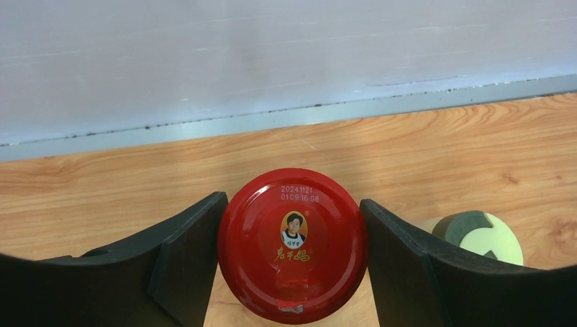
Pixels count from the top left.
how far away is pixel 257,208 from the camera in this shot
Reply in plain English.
Roughly 0.127 metres from the viewpoint.
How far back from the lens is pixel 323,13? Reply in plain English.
It's roughly 0.199 metres from the lens.
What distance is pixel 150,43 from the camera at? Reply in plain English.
I'd say 0.192 metres.
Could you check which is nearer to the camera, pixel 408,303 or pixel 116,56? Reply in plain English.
Pixel 408,303 is the nearer one.
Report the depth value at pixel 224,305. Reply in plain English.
0.235 metres or so.
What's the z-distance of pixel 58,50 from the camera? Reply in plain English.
Maybe 0.182 metres.
